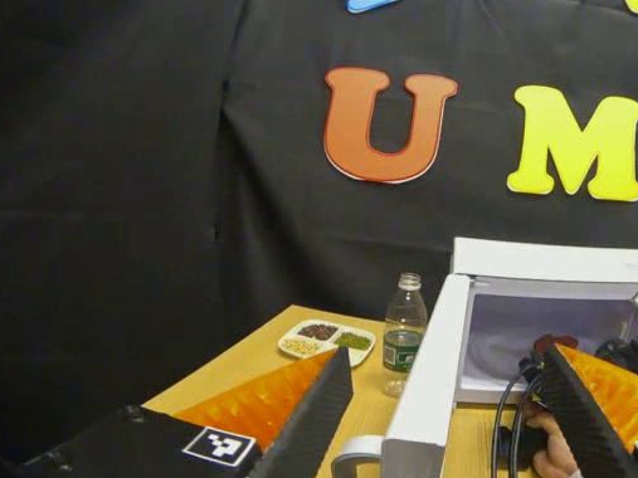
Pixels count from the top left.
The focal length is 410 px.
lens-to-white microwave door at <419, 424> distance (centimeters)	17.7
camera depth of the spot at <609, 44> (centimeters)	67.9
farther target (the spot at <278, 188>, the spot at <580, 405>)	spot at <278, 188>
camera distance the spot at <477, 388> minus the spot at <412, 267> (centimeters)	-38.0
